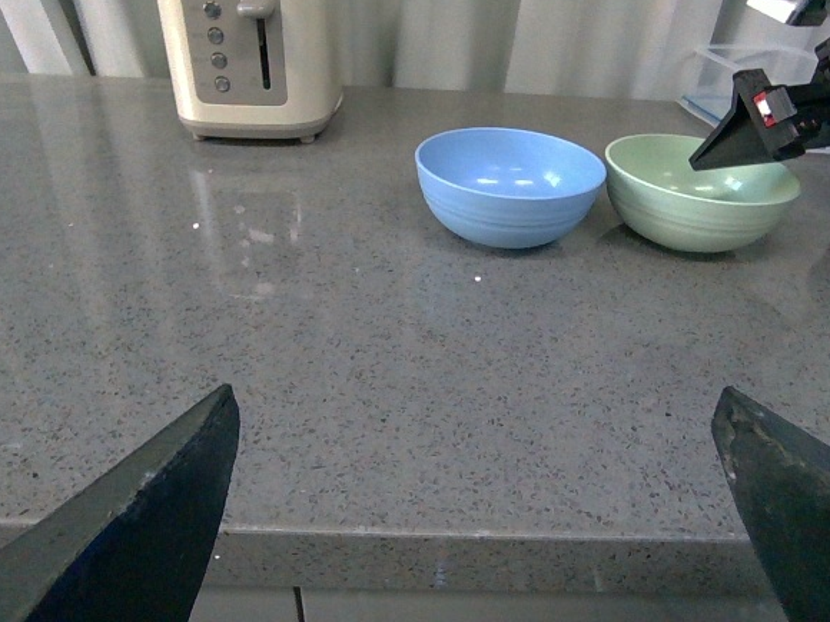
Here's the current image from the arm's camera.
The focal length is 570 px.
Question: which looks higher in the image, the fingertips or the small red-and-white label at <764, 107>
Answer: the small red-and-white label at <764, 107>

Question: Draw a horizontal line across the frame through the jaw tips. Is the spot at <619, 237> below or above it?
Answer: above

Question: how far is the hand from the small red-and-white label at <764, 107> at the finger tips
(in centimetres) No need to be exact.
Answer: approximately 37 cm

